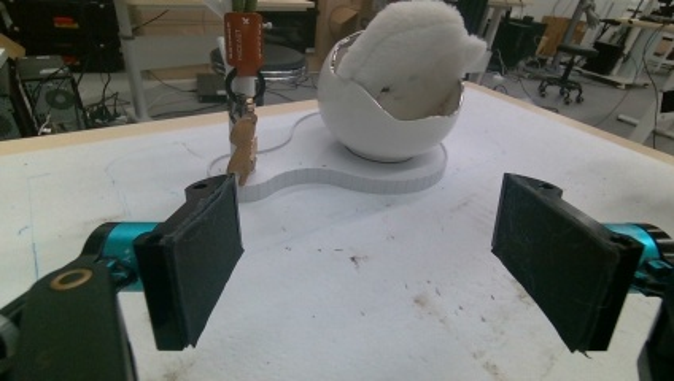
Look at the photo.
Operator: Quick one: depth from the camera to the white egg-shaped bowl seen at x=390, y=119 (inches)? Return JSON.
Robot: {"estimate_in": 10.9}
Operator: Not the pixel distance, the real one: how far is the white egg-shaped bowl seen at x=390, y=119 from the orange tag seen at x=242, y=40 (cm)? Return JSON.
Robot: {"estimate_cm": 12.5}
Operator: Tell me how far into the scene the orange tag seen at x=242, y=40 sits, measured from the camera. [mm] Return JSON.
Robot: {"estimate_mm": 223}
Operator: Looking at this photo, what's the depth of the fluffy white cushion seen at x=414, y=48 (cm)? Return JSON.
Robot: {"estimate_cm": 26.2}
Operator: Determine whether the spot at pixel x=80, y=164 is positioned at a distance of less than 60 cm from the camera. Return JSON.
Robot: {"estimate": true}
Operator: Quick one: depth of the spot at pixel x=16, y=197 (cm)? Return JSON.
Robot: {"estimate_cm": 24.8}
